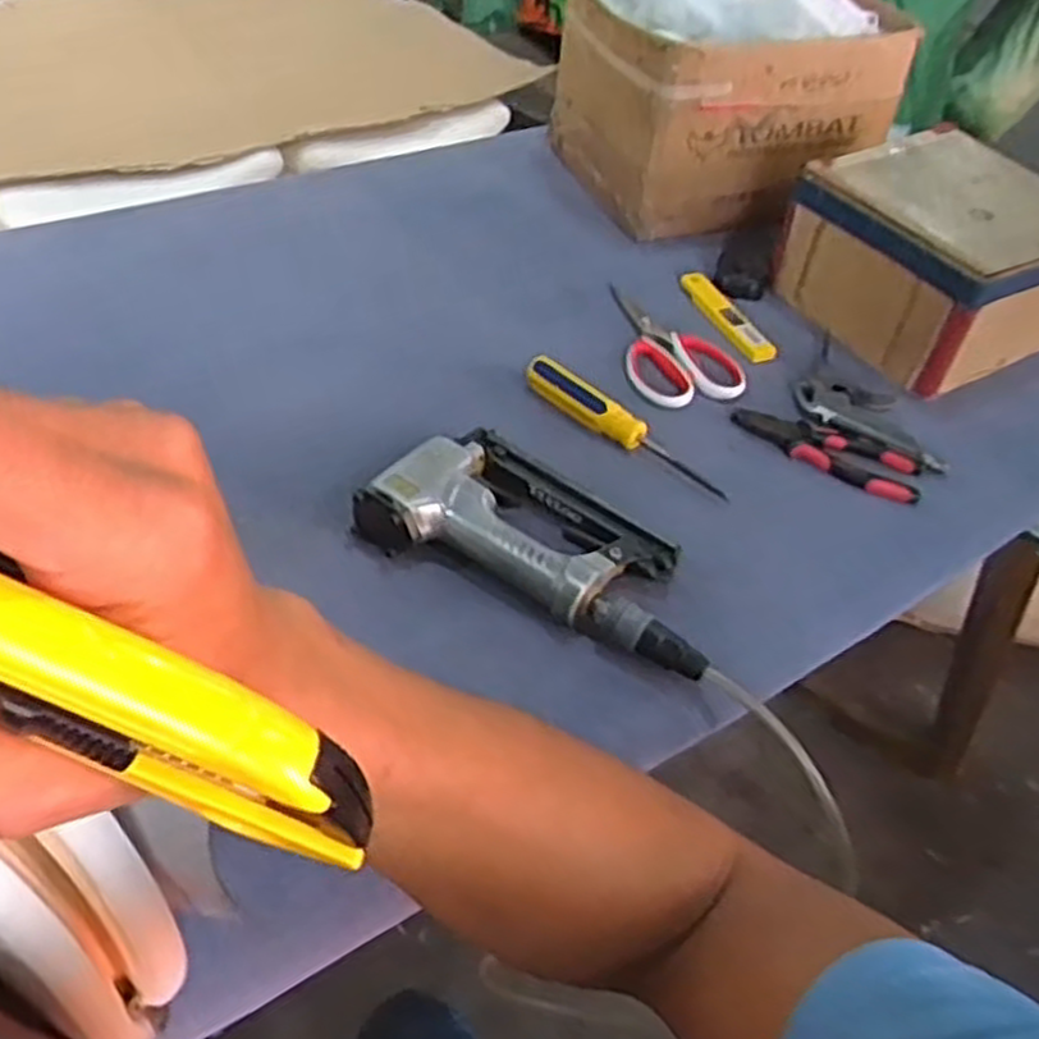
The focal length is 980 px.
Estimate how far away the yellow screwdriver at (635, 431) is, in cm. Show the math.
Edge pixels: (527, 366), (726, 498)
Physical size across the line of sight ≈ 19.0 cm
Apparent size = √((726 − 527)² + (498 − 366)²) = 239 px
Depth = focal length × physical size / apparent size = 980 × 19.0 / 239 = 77.9 cm
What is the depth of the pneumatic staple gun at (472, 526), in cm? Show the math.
Edge pixels: (352, 512), (709, 664)
Physical size across the line of sight ≈ 26.8 cm
Apparent size = √((709 − 352)² + (664 − 512)²) = 388 px
Depth = focal length × physical size / apparent size = 980 × 26.8 / 388 = 67.7 cm
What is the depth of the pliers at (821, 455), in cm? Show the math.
Edge pixels: (732, 410), (920, 495)
Physical size across the line of sight ≈ 16.7 cm
Apparent size = √((920 − 732)² + (495 − 410)²) = 206 px
Depth = focal length × physical size / apparent size = 980 × 16.7 / 206 = 79.4 cm
